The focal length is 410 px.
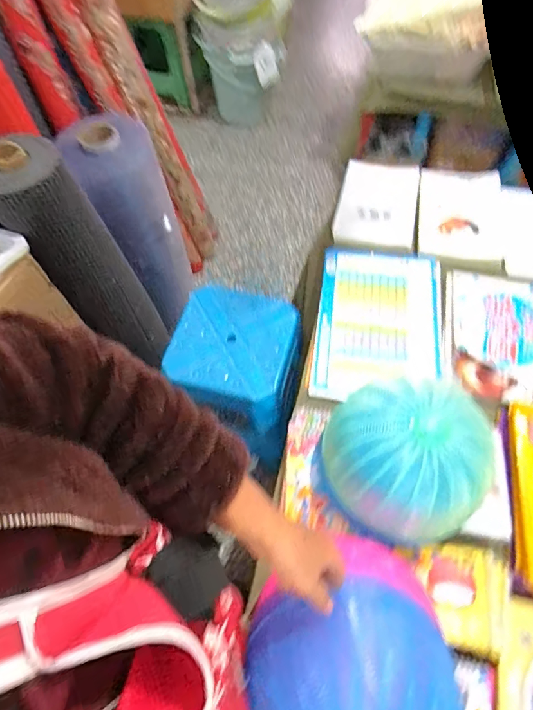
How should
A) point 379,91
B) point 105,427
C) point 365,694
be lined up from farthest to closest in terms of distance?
point 379,91
point 365,694
point 105,427

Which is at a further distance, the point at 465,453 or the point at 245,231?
the point at 245,231

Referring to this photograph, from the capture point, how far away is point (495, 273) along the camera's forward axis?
3.037 ft

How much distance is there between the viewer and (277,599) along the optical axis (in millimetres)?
499

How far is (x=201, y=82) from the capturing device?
2.106 meters

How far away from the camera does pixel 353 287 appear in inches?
36.18

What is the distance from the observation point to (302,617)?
1.505 feet

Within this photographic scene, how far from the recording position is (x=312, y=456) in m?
0.713

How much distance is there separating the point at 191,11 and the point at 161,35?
25.1cm

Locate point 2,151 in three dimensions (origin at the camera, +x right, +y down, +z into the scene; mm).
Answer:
(-441, -341, 682)

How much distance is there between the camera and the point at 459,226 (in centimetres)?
95.9

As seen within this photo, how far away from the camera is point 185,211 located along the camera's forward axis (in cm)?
146.6

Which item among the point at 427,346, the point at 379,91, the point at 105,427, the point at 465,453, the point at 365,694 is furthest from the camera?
the point at 379,91

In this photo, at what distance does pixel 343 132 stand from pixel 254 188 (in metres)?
0.467

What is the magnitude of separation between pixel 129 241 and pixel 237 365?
0.431 metres

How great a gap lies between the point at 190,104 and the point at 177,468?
2.370m

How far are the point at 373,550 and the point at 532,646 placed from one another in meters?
0.261

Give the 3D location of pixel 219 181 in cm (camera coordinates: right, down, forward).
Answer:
(-21.8, -80.4, 188.3)

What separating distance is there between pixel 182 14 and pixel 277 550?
7.403 feet

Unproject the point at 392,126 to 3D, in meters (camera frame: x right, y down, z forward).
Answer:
(0.526, -0.952, 1.698)

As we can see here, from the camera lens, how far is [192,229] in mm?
1506

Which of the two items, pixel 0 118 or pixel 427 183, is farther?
pixel 427 183

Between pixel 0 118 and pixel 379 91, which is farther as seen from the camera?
pixel 379 91
